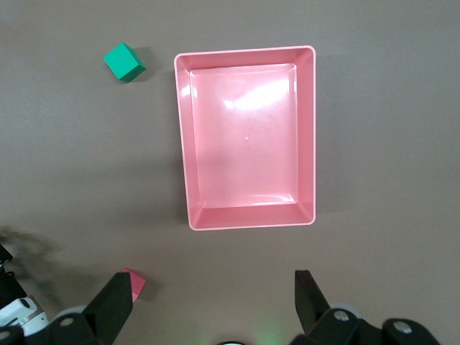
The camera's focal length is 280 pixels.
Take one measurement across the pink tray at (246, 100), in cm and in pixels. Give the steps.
True size ≈ 32.6 cm
Edge pixels: (244, 50), (255, 227)
Size in the image = √((255 − 244)² + (227 − 50)²) = 177 px
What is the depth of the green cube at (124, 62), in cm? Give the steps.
True size ≈ 5.6 cm
Edge pixels: (112, 72), (136, 54)
Size in the image = √((136 − 112)² + (72 − 54)²) = 30 px
Distance from the camera = focal length × true size ÷ size in the image = 280 × 5.6 ÷ 30 = 52.3 cm
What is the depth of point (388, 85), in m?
0.569
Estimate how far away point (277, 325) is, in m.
0.693
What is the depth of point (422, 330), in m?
0.094
